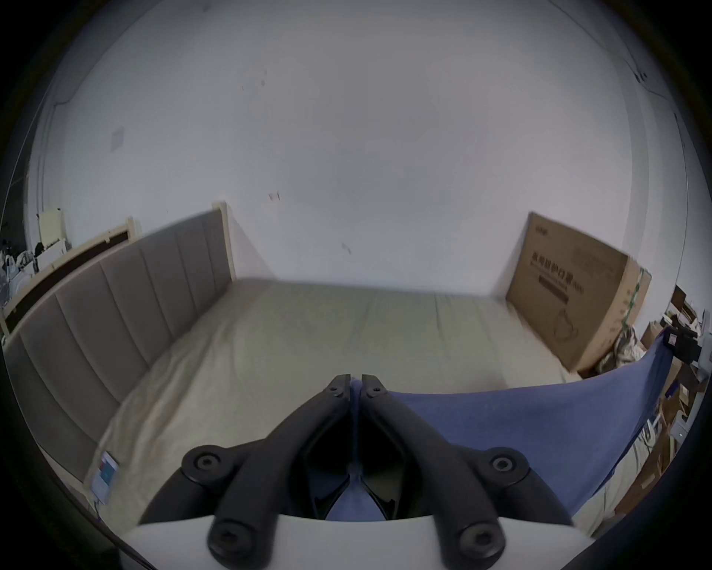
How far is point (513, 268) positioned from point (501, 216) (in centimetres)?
31.2

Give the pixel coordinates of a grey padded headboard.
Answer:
(115, 301)

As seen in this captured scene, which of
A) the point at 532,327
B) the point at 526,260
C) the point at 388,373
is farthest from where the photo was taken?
the point at 526,260

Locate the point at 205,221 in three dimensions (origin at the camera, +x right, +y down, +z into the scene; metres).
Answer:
(-0.623, -0.267, 0.699)

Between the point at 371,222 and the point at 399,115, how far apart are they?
48.4 centimetres

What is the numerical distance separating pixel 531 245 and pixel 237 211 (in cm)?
146.1

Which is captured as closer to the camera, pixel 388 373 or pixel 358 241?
pixel 388 373

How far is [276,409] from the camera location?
412 millimetres

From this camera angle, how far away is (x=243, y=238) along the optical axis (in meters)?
0.92

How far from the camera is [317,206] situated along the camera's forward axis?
85.2 centimetres

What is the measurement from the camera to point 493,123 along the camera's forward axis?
620 mm

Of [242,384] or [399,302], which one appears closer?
[242,384]

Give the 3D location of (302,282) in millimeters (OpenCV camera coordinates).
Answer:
(-258, -16, 989)

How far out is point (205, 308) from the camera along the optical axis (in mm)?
725

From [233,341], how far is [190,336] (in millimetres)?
185

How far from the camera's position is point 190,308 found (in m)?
0.63

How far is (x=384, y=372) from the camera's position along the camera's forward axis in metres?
0.55

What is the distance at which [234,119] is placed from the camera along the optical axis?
64.7 centimetres
